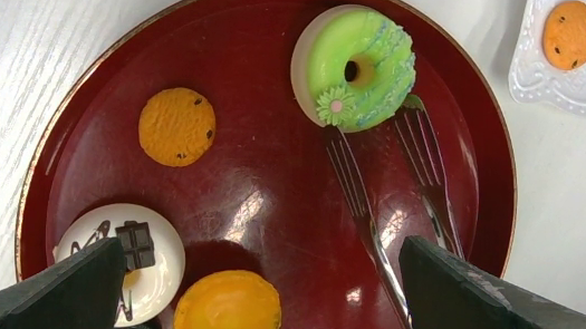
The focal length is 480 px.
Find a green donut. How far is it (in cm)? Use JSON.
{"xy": [359, 56], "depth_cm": 25.9}
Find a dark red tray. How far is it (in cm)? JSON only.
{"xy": [251, 205], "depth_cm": 29.1}
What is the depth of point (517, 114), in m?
0.328
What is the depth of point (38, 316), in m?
0.092
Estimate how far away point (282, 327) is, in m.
0.319
